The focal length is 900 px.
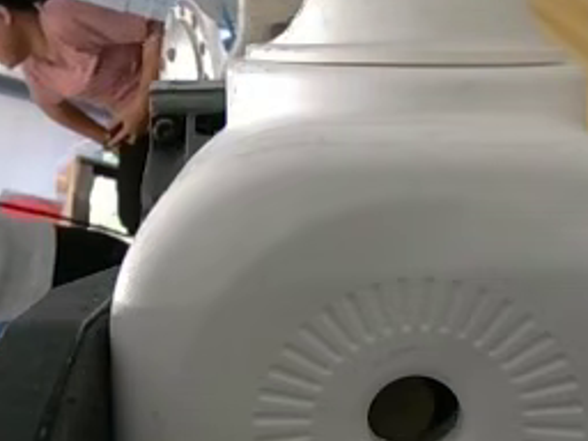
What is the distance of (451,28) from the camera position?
83 mm

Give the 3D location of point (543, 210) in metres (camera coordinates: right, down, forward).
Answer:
(0.021, -0.001, 0.075)

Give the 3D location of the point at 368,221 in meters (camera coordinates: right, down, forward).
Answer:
(0.006, 0.000, 0.076)

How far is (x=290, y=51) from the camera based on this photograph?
86 mm

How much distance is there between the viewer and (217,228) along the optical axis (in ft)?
0.25

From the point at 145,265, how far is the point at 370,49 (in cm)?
2.9

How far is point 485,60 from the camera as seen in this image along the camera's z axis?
0.08 meters

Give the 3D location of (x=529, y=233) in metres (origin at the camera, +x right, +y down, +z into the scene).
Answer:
(0.020, 0.001, 0.076)

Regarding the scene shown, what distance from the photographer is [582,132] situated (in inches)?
3.24

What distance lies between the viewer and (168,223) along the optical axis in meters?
0.08

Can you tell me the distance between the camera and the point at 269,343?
0.258ft

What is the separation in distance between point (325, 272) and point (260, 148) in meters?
0.01

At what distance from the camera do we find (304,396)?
0.08 metres

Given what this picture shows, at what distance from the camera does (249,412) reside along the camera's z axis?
0.263ft
